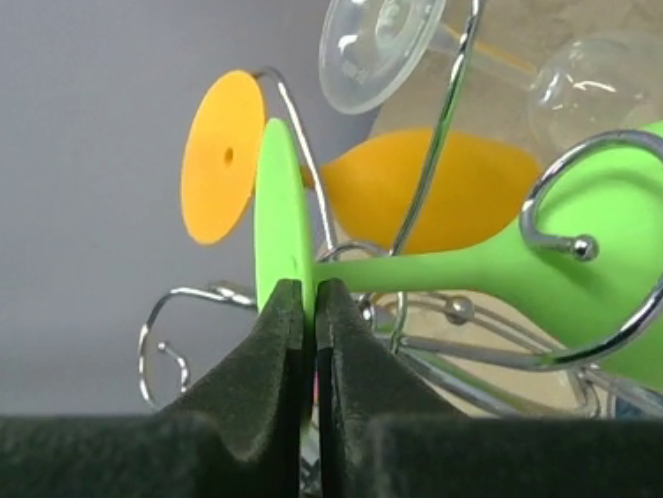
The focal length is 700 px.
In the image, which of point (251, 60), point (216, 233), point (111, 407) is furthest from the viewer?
point (111, 407)

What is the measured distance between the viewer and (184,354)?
2.643 ft

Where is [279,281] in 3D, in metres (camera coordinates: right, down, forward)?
(-0.011, 0.006, 0.141)

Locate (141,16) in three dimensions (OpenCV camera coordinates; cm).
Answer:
(-18.1, -22.1, 64.6)

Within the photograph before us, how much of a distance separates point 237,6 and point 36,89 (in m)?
0.21

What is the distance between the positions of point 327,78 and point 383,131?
0.53 meters

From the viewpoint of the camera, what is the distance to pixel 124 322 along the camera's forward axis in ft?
2.46

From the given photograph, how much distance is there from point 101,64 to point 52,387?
1.128 feet

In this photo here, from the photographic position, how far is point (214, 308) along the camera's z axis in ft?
2.63

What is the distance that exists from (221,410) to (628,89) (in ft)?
1.70

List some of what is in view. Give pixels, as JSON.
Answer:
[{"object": "clear glass", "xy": [385, 4]}, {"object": "orange glass", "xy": [446, 182]}]

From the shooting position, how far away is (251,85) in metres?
0.28

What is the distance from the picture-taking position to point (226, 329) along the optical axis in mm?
821

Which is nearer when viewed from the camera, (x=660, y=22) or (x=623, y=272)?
(x=623, y=272)

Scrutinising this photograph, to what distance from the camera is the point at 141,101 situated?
67.5cm

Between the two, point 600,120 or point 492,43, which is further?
point 492,43

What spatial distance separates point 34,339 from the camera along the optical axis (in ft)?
2.32

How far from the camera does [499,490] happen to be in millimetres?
33
